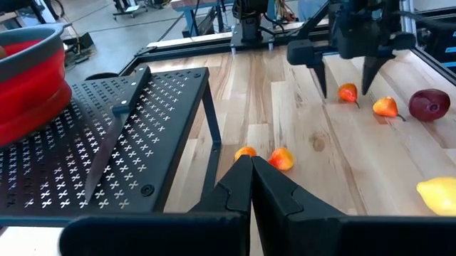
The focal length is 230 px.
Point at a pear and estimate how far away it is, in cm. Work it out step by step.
Position in the image: (348, 93)
Edge pixels: (339, 97), (356, 95)
Span in pixels = sqrt((356 - 339)**2 + (97 - 95)**2) = 17 px
Actual span ~ 2.8 cm
Depth = focal length * actual span / span in pixels = 230 * 2.8 / 17 = 37.9 cm
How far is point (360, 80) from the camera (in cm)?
46.3
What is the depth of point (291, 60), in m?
0.385
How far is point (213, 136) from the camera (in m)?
0.375
